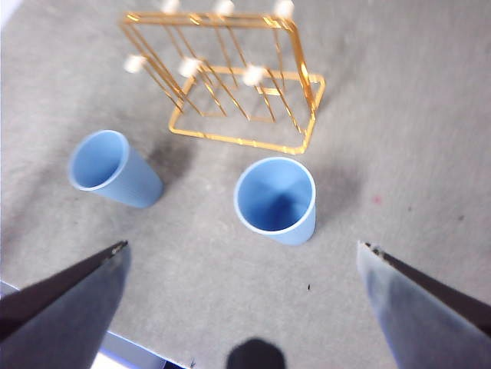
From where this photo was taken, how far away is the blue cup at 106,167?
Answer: Looks like 491 millimetres.
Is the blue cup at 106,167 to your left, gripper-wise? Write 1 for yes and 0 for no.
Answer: 1
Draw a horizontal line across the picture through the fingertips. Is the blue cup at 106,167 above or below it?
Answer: In the picture, the blue cup at 106,167 is above the fingertips.
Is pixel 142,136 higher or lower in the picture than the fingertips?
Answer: In the picture, pixel 142,136 appears higher than the fingertips.
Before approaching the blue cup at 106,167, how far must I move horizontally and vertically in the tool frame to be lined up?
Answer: Move 205 millimetres to the left and 84 millimetres down.
